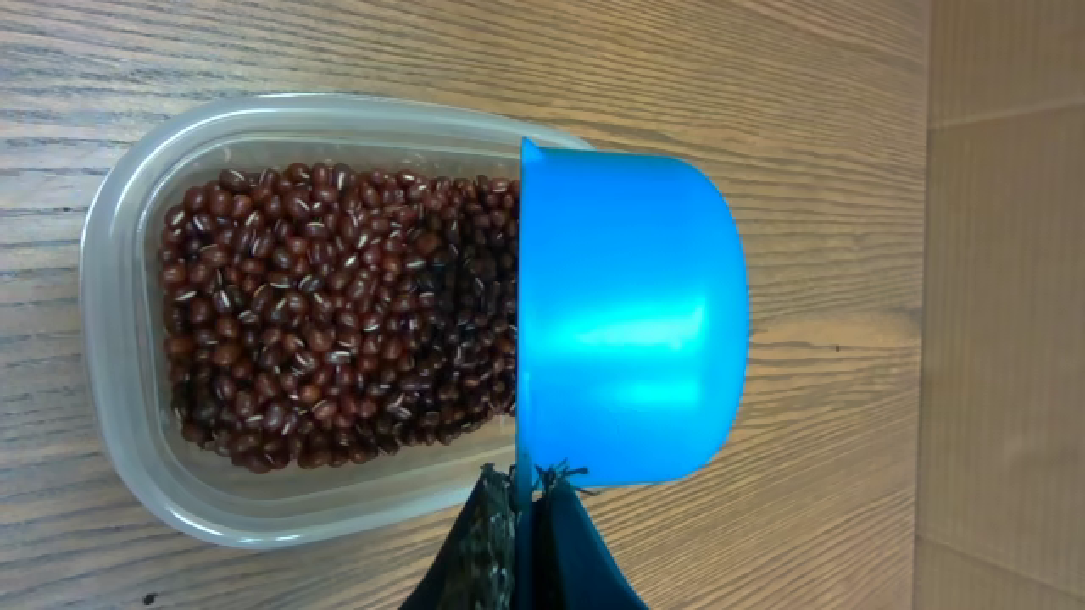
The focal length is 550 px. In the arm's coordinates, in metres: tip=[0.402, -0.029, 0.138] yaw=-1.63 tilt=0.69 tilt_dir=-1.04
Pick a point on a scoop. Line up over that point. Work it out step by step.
Scoop: at (629, 314)
Spot straight below the gripper: (371, 398)
Gap right in the image ~ 0.016 m
Gap up in the image ~ 0.033 m
Image right, in the arm's axes = (cos(yaw), sin(yaw)) = (cos(-1.63), sin(-1.63)) = (-0.059, -0.998)
Image up, in the arm's axes = (-sin(yaw), cos(yaw)) = (0.998, -0.059)
Move = gap right * image right + gap up * image up = 0.016 * (-0.059, -0.998) + 0.033 * (0.998, -0.059) = (0.032, -0.018) m
Goal = tip + move = (0.402, -0.029) + (0.032, -0.018) = (0.434, -0.047) m
Distance to move = sqrt(0.032**2 + (-0.018)**2) = 0.037 m
Lined up before the move (within 0.02 m)? 0.037 >= 0.02, so no
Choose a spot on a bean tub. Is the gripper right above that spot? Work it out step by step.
Bean tub: at (107, 339)
Spot straight below the gripper: (371, 398)
Gap right in the image ~ -0.064 m
Gap up in the image ~ 0.024 m
Image right, in the arm's axes = (cos(yaw), sin(yaw)) = (cos(-1.63), sin(-1.63)) = (-0.059, -0.998)
Image up, in the arm's axes = (-sin(yaw), cos(yaw)) = (0.998, -0.059)
Move = gap right * image right + gap up * image up = -0.064 * (-0.059, -0.998) + 0.024 * (0.998, -0.059) = (0.028, 0.062) m
Goal = tip + move = (0.402, -0.029) + (0.028, 0.062) = (0.430, 0.033) m
Distance to move = sqrt(0.028**2 + 0.062**2) = 0.068 m
Lined up (within 0.02 m)? 0.068 >= 0.02, so no
